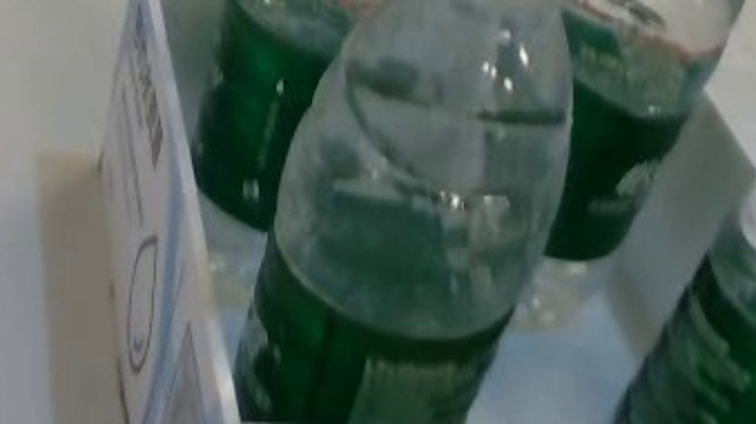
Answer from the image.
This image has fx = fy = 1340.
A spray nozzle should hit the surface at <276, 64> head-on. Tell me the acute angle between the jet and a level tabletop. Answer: about 2 deg
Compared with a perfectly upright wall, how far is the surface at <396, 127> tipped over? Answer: about 18 deg
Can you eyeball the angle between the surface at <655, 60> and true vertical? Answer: about 3 deg
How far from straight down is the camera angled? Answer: about 55 deg
